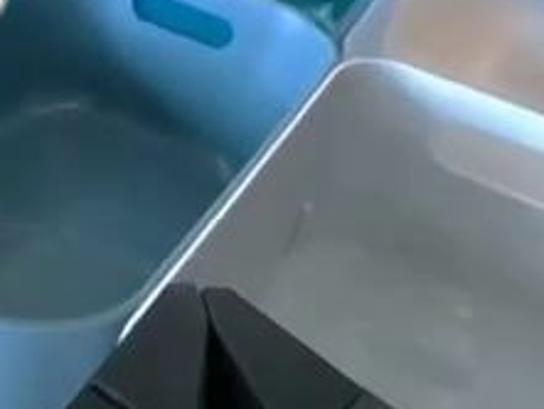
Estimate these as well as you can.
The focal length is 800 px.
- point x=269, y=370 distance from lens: 0.081 metres
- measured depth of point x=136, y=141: 0.359 metres
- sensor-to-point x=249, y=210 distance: 0.240 metres
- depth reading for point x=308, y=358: 0.084 metres
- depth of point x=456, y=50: 0.509 metres
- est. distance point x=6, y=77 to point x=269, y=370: 0.290 metres
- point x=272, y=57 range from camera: 0.329 metres
